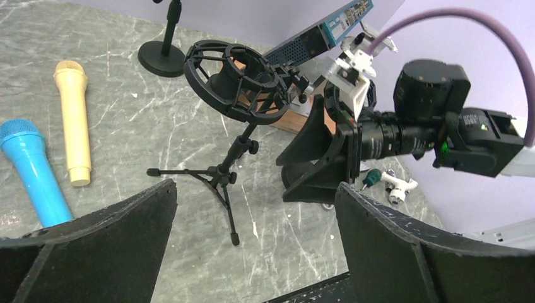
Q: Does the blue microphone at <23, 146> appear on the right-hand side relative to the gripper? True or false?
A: False
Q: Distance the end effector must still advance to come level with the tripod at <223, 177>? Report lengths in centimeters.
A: 18.5 centimeters
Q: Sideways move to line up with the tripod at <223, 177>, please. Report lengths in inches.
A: 2.8 inches left
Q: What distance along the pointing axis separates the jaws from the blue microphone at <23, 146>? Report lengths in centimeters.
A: 15.8 centimeters
